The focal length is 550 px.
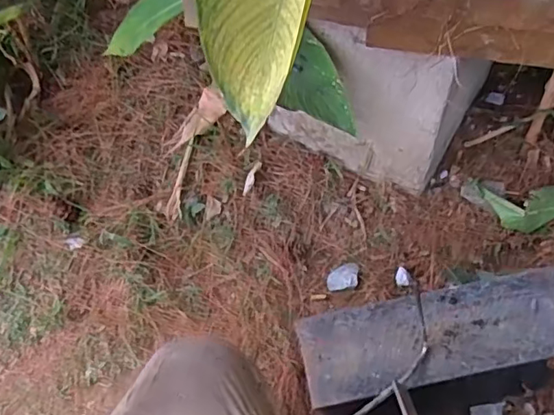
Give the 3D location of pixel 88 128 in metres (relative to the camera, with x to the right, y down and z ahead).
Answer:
(-0.329, -0.139, 0.970)

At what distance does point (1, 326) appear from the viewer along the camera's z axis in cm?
83.2

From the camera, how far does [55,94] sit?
40.25 inches

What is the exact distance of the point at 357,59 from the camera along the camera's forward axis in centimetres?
74.7

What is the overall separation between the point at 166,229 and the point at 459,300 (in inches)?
18.34

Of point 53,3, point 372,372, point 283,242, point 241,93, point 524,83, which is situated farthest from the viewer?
point 53,3

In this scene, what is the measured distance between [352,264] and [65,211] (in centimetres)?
47.5

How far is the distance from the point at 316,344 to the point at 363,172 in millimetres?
389

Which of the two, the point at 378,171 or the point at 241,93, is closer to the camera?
the point at 241,93

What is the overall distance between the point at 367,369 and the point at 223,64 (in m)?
0.376

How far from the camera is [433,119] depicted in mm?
758

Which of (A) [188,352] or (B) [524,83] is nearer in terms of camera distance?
(A) [188,352]

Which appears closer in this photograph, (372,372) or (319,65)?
(372,372)

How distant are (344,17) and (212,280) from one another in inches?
17.26

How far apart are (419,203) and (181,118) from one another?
1.425ft

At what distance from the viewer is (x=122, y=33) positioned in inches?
33.59

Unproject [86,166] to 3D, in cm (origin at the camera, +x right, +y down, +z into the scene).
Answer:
(-32.5, -7.1, 94.6)

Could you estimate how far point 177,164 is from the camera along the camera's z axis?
940mm

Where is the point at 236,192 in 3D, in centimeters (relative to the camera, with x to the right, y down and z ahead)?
(-6.7, -2.5, 90.6)

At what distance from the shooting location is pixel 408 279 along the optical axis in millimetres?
831

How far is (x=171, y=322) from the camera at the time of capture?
821 mm

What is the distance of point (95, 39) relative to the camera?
1045mm

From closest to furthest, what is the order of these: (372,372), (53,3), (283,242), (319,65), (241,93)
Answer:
1. (241,93)
2. (372,372)
3. (319,65)
4. (283,242)
5. (53,3)
